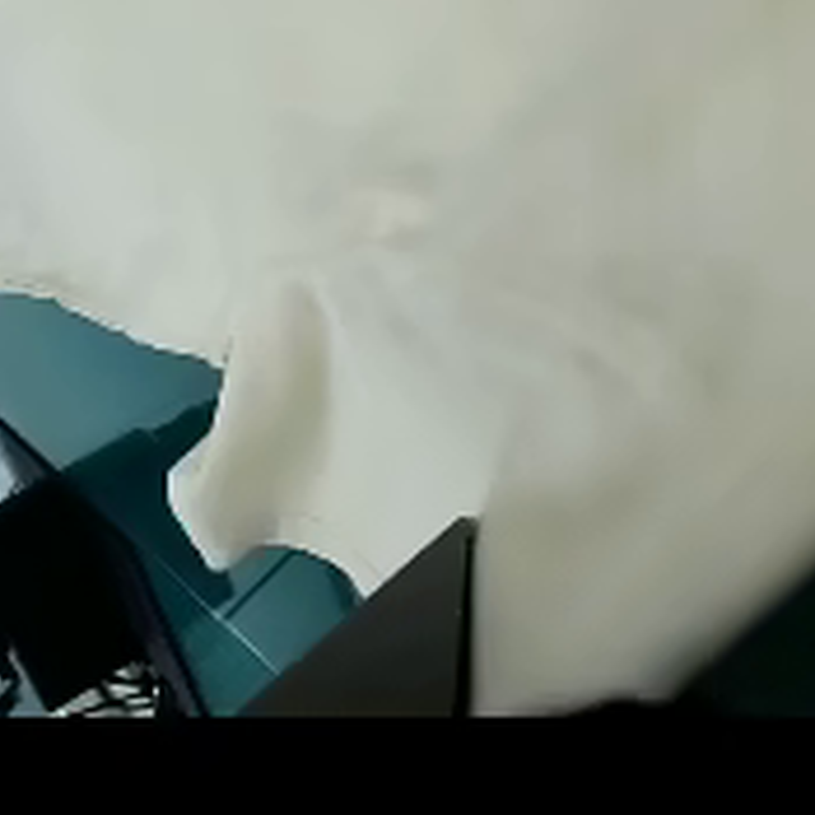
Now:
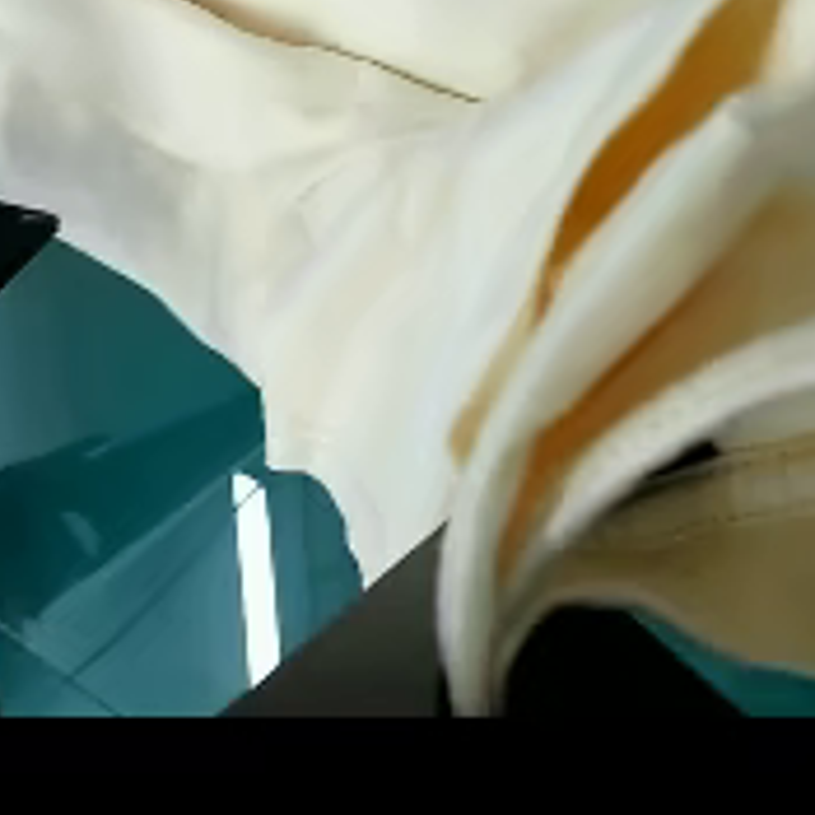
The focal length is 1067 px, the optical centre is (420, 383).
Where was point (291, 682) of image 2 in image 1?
on the gripper
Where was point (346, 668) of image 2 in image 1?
on the gripper
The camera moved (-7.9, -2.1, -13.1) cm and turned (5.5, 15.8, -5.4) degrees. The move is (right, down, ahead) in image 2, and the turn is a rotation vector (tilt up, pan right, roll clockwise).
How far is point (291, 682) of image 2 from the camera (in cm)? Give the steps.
Same point in image 1: it moves with the camera, so can't triangulate
Depth by eye ≈ 11.5 cm
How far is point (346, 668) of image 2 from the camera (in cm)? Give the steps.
Same point in image 1: it moves with the camera, so can't triangulate
Depth by eye ≈ 11.5 cm
